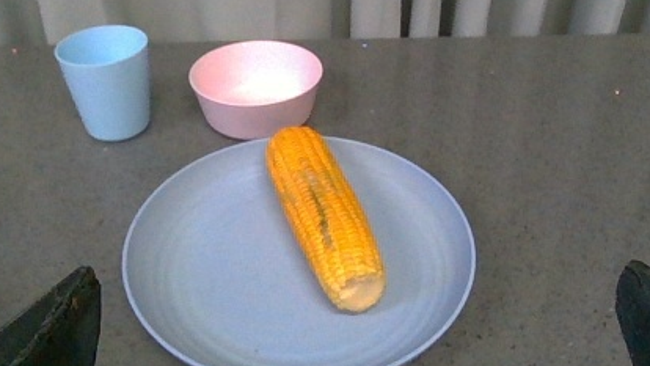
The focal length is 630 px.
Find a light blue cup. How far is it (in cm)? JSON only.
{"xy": [107, 77], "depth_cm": 50.2}
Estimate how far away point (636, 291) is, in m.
0.095
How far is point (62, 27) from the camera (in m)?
0.707
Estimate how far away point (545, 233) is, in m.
0.441
